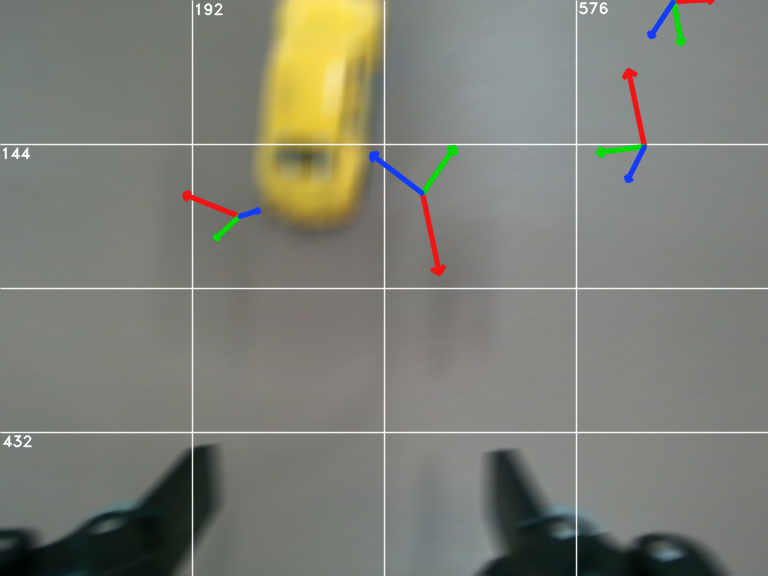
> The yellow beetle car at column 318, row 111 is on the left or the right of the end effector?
left
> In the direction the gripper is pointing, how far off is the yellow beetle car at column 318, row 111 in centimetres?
3.5 centimeters
